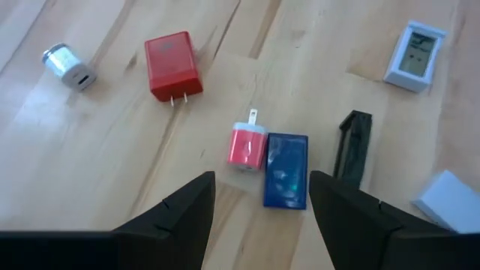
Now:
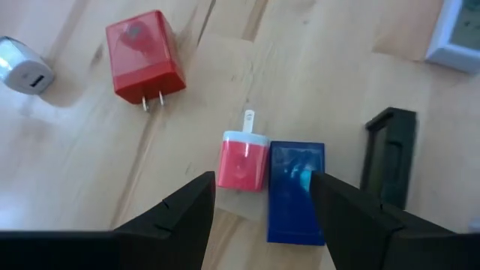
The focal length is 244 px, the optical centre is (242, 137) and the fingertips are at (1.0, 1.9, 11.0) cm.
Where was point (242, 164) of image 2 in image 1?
[246, 148]
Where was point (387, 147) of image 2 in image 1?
[351, 139]
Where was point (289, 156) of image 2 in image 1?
[282, 144]
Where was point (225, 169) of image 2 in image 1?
[234, 151]
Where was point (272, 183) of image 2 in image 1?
[268, 164]
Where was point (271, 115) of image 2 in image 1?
[269, 114]
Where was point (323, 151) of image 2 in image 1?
[307, 141]
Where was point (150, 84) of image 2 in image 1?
[177, 86]
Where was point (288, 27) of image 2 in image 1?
[284, 50]
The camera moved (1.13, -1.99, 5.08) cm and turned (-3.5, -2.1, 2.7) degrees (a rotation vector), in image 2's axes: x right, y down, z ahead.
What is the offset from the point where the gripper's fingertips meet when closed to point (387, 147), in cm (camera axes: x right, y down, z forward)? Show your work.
In image 1: (351, 139)
Lens distortion: small
Without the rotation = (351, 139) rotated by (3.5, 2.1, -2.7) degrees = (362, 119)
Parallax in y = 119 − 147 = -28 px
Pixels from centre = 119 − 137 = -18 px
Depth = (focal length × move down − pixels from centre × move ahead) / parallax = (244 × (-1.99) − (-18) × 5.08) / (-28) = (-485.56 − (-91.44)) / (-28) = -394.12 / (-28) = 14.1 cm
Right of the camera = (x − centre x) × depth / focal length = (387 − 242) × 14.1 / 244 = 8.4 cm
Down from the camera = (y − centre y) × depth / focal length = (147 − 137) × 14.1 / 244 = 0.6 cm
From the fingertips = (right, down, depth) − fingertips = (8.4, 0.6, 14.1) − (1.0, 1.9, 11.0) = (7.4, -1.3, 3.1) cm
Would the fingertips close on that exact spot? no
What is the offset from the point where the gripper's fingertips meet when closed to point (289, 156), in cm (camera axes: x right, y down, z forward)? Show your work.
In image 1: (282, 144)
Lens distortion: small
Without the rotation = (282, 144) rotated by (3.5, 2.1, -2.7) degrees = (291, 127)
Parallax in y = 127 − 156 = -29 px
Pixels from centre = 127 − 137 = -10 px
Depth = (focal length × move down − pixels from centre × move ahead) / parallax = (244 × (-1.99) − (-10) × 5.08) / (-29) = (-485.56 − (-50.8)) / (-29) = -434.76 / (-29) = 15.0 cm
Right of the camera = (x − centre x) × depth / focal length = (289 − 242) × 15.0 / 244 = 2.9 cm
Down from the camera = (y − centre y) × depth / focal length = (156 − 137) × 15.0 / 244 = 1.2 cm
From the fingertips = (right, down, depth) − fingertips = (2.9, 1.2, 15.0) − (1.0, 1.9, 11.0) = (1.9, -0.7, 4.0) cm
Would the fingertips close on that exact spot? no
